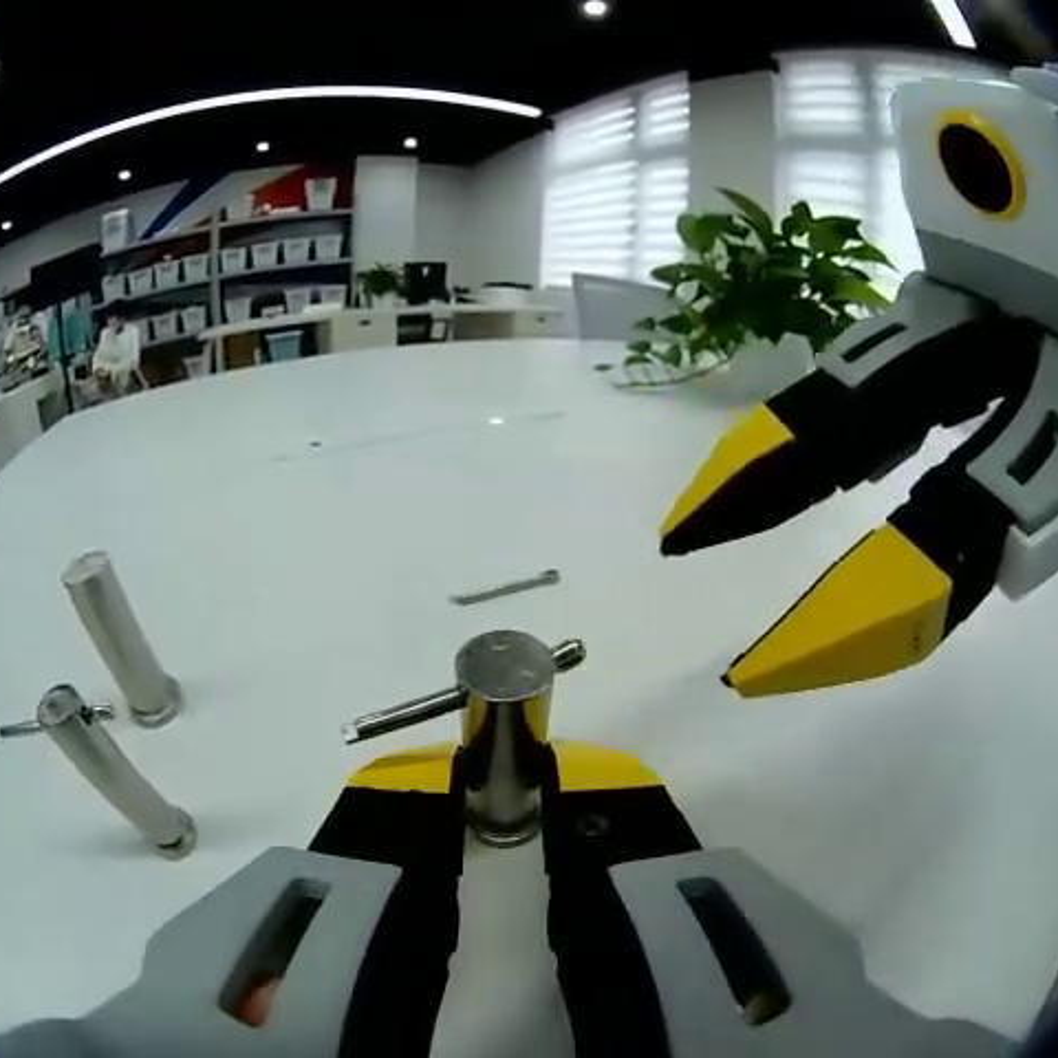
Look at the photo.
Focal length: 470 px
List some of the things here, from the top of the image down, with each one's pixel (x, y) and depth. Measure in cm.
1. white window blind: [618, 166], 260.7 cm
2. white storage bin: [320, 192], 356.1 cm
3. white storage bin: [327, 247], 385.8 cm
4. white storage bin: [296, 250], 371.8 cm
5. white storage bin: [232, 258], 345.5 cm
6. white storage bin: [195, 267], 330.9 cm
7. white storage bin: [166, 274], 319.1 cm
8. green potted plant: [380, 283], 273.4 cm
9. green potted plant: [750, 285], 53.3 cm
10. white chair: [607, 307], 120.5 cm
11. white storage bin: [236, 309], 371.2 cm
12. white storage bin: [192, 320], 354.7 cm

